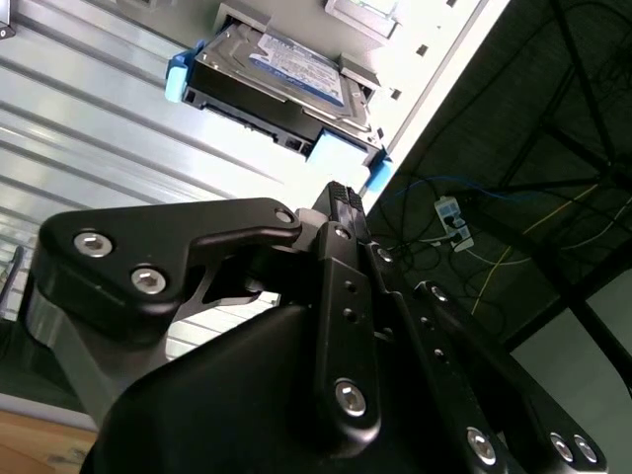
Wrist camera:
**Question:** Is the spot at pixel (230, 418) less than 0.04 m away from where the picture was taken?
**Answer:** no

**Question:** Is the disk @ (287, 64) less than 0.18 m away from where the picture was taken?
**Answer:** no

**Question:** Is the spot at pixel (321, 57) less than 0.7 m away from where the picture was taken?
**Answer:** yes

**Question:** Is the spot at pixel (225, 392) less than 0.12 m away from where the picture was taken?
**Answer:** yes

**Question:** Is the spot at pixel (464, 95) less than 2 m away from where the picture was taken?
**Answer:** yes

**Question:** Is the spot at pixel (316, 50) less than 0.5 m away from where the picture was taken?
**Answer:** yes

